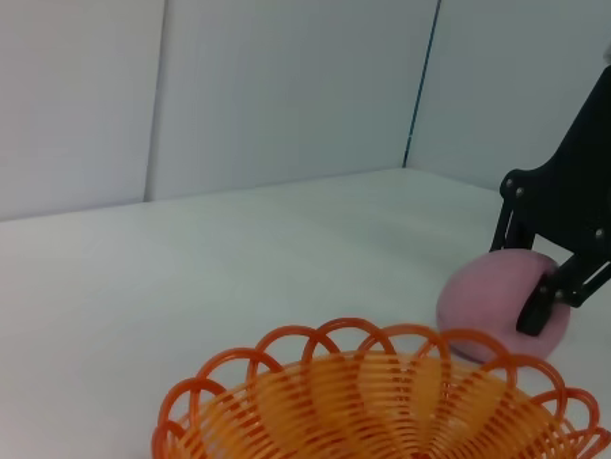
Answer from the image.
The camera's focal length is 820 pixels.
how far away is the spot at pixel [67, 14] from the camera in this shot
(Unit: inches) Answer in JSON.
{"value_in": 20.2}

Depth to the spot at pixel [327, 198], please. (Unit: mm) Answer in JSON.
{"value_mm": 749}

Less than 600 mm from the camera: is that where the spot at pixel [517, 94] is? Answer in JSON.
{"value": false}

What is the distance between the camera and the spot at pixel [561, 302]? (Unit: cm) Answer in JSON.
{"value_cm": 42.4}

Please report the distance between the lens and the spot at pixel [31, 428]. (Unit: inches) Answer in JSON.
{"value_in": 12.9}

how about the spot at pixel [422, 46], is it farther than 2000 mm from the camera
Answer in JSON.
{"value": false}

